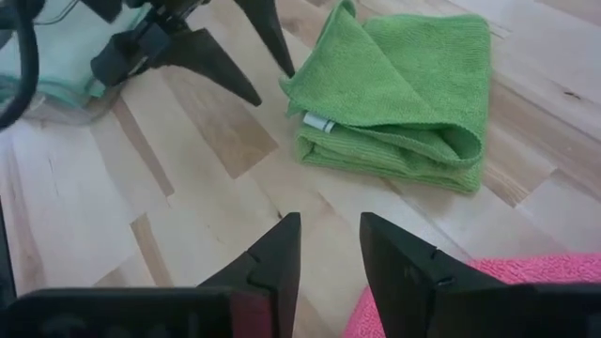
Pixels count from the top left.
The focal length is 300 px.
A person stands in front of the camera, facing it. Which of their hands, right or left, is farther from the pink towel located at [564, 268]?
a) right
b) left
a) right
If the pink towel located at [564, 268] were pushed a little toward the right edge of the frame, would it get farther from the centre?
a) no
b) yes
b) yes
